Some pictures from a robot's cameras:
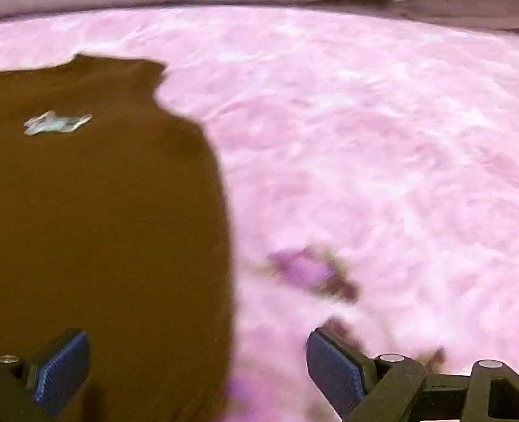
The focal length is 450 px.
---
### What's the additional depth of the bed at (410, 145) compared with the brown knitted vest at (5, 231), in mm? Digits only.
138

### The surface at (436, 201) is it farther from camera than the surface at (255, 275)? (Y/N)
Y

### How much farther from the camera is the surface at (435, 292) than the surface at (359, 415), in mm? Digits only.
166

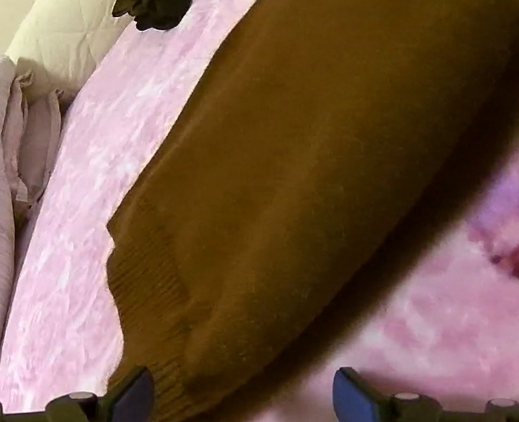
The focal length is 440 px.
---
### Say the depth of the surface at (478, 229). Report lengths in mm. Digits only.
136

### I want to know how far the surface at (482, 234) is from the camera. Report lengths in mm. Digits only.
134

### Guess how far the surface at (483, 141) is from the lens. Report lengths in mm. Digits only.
152

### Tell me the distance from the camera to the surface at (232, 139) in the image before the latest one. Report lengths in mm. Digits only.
362

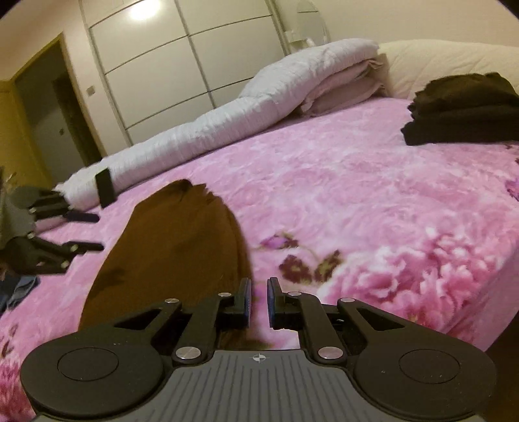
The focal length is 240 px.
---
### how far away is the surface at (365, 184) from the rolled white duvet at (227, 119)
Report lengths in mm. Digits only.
653

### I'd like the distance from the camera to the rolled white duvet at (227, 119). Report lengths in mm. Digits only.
854

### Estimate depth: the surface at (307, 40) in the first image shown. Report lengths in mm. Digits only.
632

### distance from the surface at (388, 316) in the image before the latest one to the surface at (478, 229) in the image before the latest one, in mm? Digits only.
44

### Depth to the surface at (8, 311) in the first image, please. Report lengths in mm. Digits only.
197

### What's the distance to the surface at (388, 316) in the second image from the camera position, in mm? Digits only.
147

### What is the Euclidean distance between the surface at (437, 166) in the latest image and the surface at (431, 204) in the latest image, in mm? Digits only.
152

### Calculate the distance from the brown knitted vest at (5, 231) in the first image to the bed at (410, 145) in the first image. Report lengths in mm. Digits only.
324

